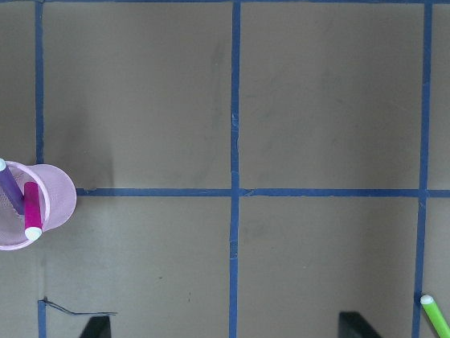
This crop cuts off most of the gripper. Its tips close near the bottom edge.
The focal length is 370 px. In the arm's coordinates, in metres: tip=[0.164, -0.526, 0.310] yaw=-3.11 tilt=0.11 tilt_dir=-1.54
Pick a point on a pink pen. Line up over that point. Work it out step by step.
Pink pen: pixel (33, 212)
Going straight down, the gripper lands at: (205, 233)
Error right in the image ≈ -0.176 m
Error up in the image ≈ 0.038 m
Image right, in the arm's axes = (cos(yaw), sin(yaw)) = (cos(-3.11), sin(-3.11)) = (-1.000, -0.032)
Image up, in the arm's axes = (-sin(yaw), cos(yaw)) = (0.032, -1.000)
Move = error right · image right + error up · image up = -0.176 · (-1.000, -0.032) + 0.038 · (0.032, -1.000) = (0.177, -0.032) m
Target = tip + move = (0.164, -0.526) + (0.177, -0.032) = (0.341, -0.558) m
Length of the move = √(0.177² + (-0.032)²) = 0.180 m
Lined up to begin with (within 0.02 m)? 0.180 ≥ 0.02, so no
